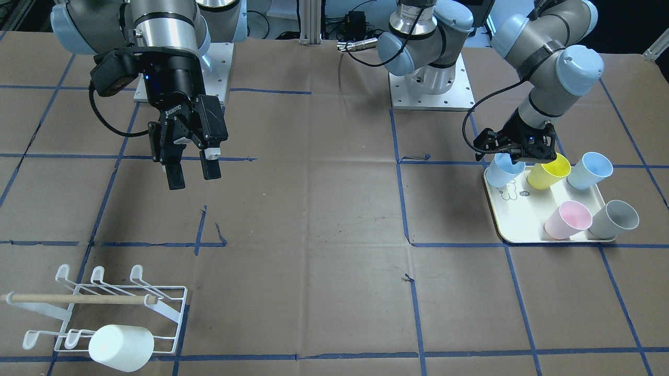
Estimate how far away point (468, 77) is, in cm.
115.3
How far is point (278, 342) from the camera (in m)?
0.744
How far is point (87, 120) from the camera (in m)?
0.999
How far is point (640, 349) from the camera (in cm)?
77.1
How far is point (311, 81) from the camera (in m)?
1.112
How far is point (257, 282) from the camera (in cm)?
80.2
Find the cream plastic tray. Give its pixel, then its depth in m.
(521, 211), 0.921 m
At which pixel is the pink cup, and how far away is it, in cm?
(571, 218), 88.0 cm
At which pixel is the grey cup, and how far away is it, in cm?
(615, 217), 88.4 cm
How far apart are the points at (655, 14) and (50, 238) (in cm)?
265.2
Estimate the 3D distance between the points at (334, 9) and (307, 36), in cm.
136.5
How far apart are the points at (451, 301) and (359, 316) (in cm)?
20.8
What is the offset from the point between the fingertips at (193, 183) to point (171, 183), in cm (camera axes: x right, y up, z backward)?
-4.0, 0.1, -2.1
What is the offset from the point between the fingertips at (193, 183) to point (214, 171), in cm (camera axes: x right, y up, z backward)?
4.1, 1.5, 3.5
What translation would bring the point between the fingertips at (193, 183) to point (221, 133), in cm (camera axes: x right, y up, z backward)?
5.0, 6.3, 3.8
